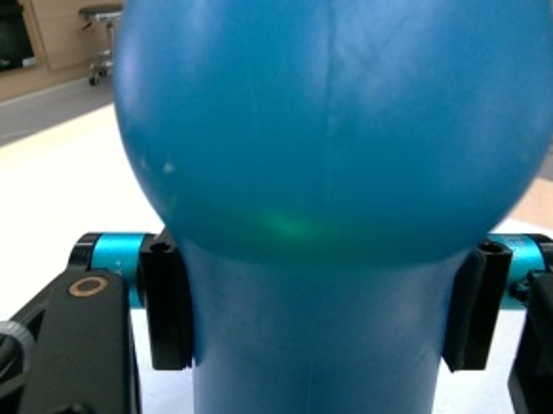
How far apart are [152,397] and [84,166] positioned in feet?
0.77

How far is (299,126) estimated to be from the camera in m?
0.05

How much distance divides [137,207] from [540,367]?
10.77 inches

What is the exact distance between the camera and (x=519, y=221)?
0.30 m

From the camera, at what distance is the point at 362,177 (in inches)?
1.99

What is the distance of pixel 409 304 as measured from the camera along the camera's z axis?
6.6 centimetres

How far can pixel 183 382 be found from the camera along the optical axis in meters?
0.18

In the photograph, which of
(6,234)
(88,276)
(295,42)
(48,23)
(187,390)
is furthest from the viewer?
(48,23)

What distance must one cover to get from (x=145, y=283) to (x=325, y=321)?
1.55 inches

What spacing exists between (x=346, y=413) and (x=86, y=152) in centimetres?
35.7

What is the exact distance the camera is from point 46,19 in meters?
2.24

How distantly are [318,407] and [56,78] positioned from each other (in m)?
2.80

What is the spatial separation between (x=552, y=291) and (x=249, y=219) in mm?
53

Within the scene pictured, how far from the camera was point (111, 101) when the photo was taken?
7.468 feet

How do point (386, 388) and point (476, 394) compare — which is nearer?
point (386, 388)

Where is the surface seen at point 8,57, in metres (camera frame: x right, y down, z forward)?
(-1.443, -0.804, 2.159)

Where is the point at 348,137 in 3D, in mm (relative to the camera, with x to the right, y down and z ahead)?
(9, -8, 49)

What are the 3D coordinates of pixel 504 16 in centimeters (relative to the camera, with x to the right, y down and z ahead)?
(2.7, -2.2, 4.8)

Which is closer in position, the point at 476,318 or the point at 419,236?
the point at 419,236

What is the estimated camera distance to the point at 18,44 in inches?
85.74

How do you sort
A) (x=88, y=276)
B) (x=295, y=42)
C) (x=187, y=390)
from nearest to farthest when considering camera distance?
(x=295, y=42) < (x=88, y=276) < (x=187, y=390)

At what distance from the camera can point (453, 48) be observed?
0.05 m

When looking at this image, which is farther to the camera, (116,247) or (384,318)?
(116,247)
